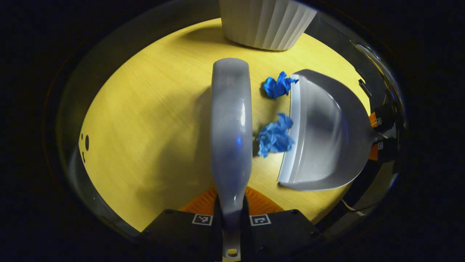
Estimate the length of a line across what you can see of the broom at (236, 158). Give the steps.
Physical size ~ 3.4 cm
Endpoints: (211, 158), (251, 158)
Size in pixels = 251 - 211 = 40 px
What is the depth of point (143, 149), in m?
0.135
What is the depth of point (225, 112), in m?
0.091
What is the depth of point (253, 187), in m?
0.143
